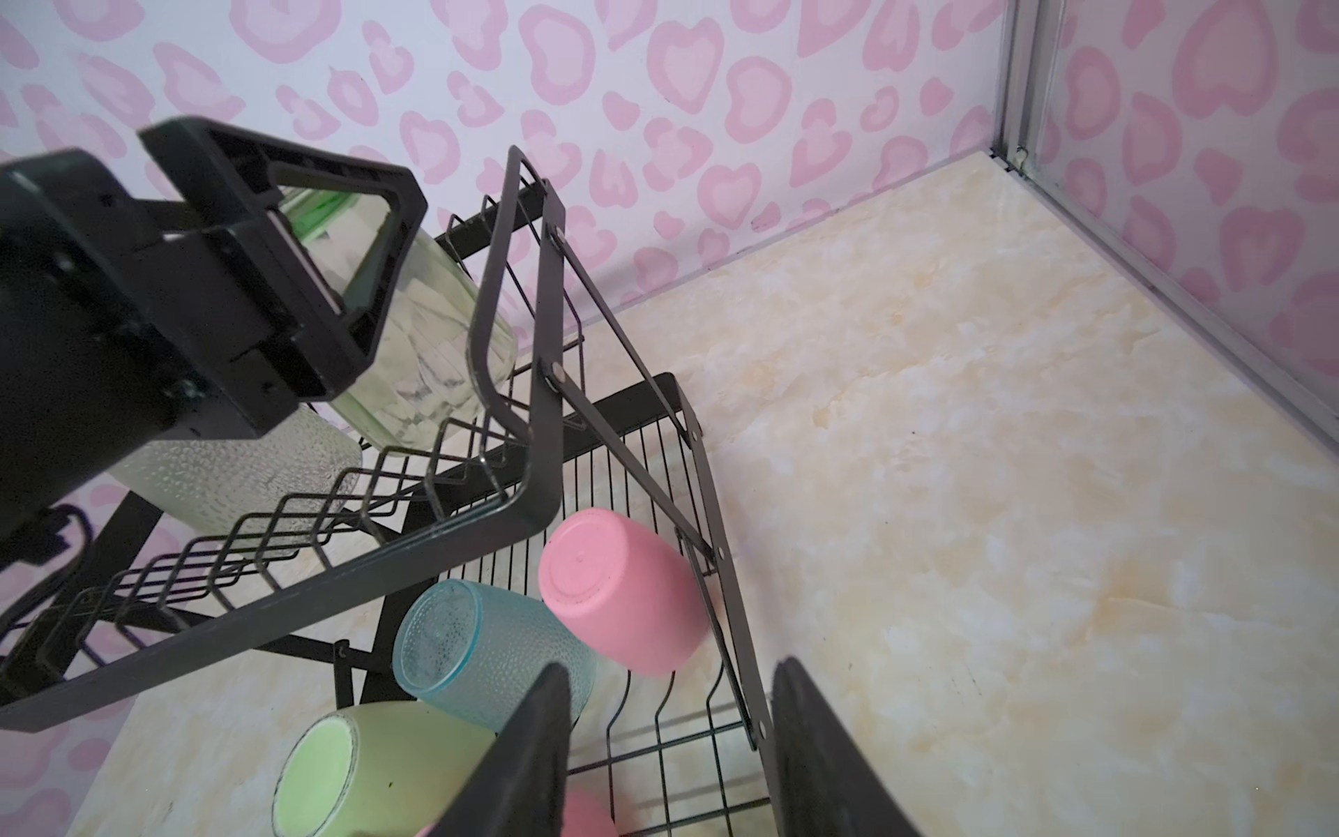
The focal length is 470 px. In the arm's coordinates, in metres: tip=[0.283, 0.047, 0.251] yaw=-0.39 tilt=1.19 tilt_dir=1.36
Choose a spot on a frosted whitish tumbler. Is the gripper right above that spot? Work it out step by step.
Frosted whitish tumbler: at (239, 471)
Where the gripper would land: (838, 775)
Error right in the picture ≈ -0.214 m
Error up in the picture ≈ 0.103 m
Picture right, in the arm's axes = (cos(yaw), sin(yaw)) = (cos(-0.39), sin(-0.39)) = (0.925, -0.380)
Picture up, in the arm's axes = (-sin(yaw), cos(yaw)) = (0.380, 0.925)
Move = error right × picture right + error up × picture up = -0.214 × (0.925, -0.380) + 0.103 × (0.380, 0.925) = (-0.159, 0.177) m
Goal = tip + move = (0.283, 0.047) + (-0.159, 0.177) = (0.124, 0.224) m
Length of the move = √((-0.159)² + 0.177²) = 0.238 m
Lined up (within 0.02 m)? 0.238 ≥ 0.02, so no
